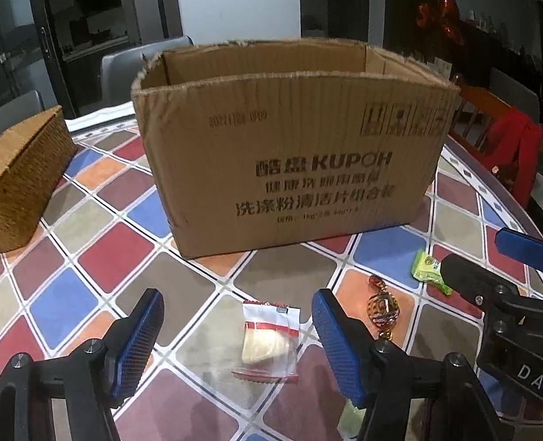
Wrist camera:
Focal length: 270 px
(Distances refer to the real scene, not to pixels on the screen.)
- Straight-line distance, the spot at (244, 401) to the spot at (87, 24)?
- 4.032 m
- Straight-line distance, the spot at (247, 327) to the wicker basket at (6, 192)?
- 0.304 m
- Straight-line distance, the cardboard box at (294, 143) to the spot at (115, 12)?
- 3.773 m
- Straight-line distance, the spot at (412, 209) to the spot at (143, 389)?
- 0.279 m
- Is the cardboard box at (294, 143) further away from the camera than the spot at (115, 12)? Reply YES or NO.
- NO
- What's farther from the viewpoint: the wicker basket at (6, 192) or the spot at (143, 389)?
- The wicker basket at (6, 192) sits farther back.
